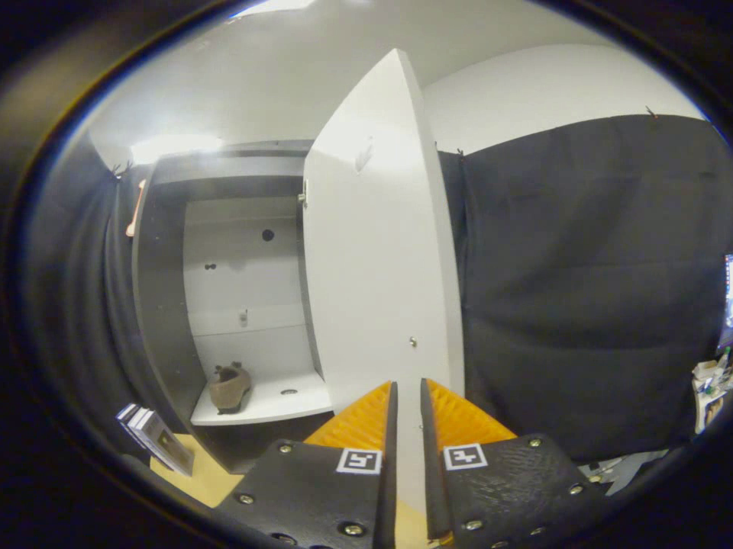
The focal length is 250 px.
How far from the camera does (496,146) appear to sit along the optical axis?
0.917 m

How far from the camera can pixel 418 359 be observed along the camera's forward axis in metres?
0.162

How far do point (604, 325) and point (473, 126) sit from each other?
1.263 meters

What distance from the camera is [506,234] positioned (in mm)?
903

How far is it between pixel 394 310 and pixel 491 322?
932 millimetres

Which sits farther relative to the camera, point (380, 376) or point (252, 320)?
point (252, 320)

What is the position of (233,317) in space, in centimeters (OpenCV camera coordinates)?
(-36.1, 12.5, 59.5)

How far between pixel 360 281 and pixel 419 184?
0.410ft

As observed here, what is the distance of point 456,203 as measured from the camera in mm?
1073

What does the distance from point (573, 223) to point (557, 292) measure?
0.300 metres

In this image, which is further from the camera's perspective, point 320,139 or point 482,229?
point 482,229

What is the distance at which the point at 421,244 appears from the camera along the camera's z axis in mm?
155

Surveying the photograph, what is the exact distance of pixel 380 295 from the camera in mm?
208

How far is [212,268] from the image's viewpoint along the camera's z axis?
58.8cm

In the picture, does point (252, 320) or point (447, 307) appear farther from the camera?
point (252, 320)

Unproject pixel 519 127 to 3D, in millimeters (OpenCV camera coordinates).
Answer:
(673, -818, 815)

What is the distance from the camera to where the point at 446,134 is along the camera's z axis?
1207 millimetres

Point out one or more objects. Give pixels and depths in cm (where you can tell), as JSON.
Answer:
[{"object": "small box", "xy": [156, 437]}, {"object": "shoe cabinet", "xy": [163, 305]}, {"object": "wooden floor", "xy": [205, 476]}, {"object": "black cloth wall", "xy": [598, 290], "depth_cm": 56.2}, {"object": "open white cabinet door", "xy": [382, 252], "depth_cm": 20.0}]
